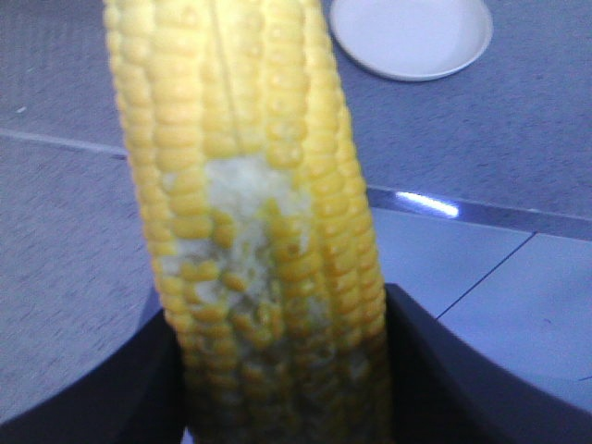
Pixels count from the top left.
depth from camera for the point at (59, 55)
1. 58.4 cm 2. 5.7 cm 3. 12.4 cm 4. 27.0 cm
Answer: 1.
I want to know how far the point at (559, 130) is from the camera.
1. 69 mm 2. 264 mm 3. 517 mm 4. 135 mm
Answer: 3.
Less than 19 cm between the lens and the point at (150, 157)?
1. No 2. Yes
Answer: 2.
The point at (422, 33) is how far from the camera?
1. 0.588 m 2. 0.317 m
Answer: 1.
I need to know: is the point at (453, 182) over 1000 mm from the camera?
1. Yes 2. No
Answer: 2.
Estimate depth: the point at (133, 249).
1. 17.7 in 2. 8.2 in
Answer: 1.
